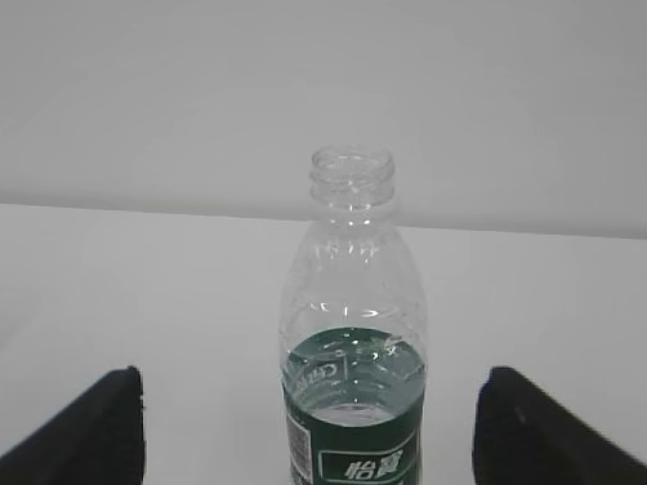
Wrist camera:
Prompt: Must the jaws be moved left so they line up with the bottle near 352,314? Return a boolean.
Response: false

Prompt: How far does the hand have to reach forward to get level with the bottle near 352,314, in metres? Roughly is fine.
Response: Still 0.10 metres.

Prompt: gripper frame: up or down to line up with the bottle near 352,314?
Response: You'd move down.

